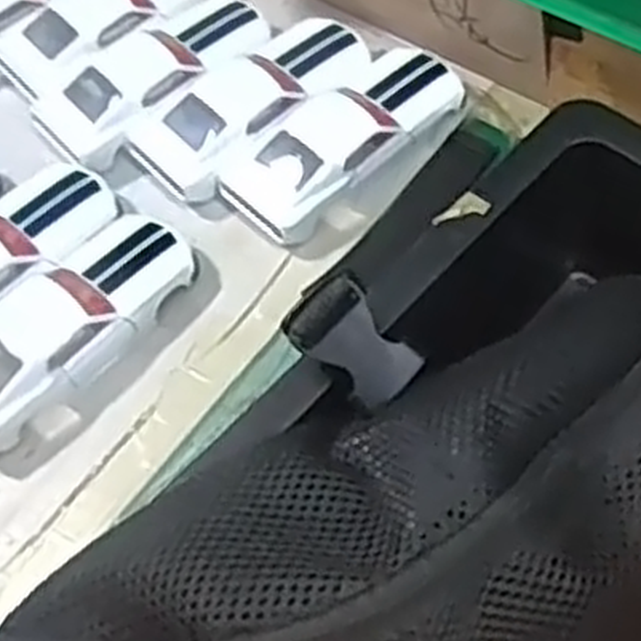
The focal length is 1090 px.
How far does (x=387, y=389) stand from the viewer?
14.27 inches

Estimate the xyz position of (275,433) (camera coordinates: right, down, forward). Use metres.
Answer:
(-0.015, 0.038, 0.373)

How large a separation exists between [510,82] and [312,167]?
0.388 feet

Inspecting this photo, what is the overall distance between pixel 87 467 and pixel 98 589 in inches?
5.87

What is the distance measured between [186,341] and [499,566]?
22.7cm

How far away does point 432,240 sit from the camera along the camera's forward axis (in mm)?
404

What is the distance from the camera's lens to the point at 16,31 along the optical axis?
588 millimetres

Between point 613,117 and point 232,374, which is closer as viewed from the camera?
point 613,117

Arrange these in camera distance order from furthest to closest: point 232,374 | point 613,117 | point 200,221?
point 200,221
point 232,374
point 613,117

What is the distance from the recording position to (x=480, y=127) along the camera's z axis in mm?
554

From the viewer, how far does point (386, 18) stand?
0.576m

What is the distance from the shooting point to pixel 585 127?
0.416 meters

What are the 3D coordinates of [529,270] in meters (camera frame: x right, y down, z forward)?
(0.090, -0.021, 0.462)

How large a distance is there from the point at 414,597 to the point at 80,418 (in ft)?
0.789

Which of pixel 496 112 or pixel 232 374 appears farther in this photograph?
pixel 496 112

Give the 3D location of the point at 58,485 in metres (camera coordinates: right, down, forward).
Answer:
(-0.112, 0.071, 0.484)

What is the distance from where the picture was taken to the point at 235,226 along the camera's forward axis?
0.537 metres

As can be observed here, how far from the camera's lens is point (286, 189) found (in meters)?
0.512

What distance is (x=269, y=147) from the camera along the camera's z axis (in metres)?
0.526

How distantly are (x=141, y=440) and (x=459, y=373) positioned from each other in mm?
168

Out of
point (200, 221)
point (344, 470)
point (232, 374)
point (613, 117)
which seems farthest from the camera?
point (200, 221)

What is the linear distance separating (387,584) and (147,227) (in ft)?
0.862
